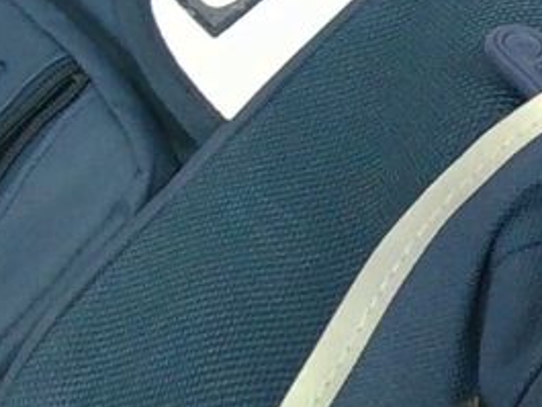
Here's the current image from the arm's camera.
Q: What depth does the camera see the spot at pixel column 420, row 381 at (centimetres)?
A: From the lens, the spot at pixel column 420, row 381 is about 14.6 cm away.
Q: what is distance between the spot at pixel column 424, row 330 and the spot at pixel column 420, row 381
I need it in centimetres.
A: The vector from the spot at pixel column 424, row 330 to the spot at pixel column 420, row 381 has a length of 0.9 cm.
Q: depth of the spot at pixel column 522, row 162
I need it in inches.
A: The estimated depth of the spot at pixel column 522, row 162 from the camera is 5.6 in.
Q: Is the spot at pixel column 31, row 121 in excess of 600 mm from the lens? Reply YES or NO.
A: NO.
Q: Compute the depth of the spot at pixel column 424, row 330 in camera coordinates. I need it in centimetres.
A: From the lens, the spot at pixel column 424, row 330 is about 14.7 cm away.
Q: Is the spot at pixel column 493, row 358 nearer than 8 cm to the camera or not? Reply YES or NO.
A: NO.
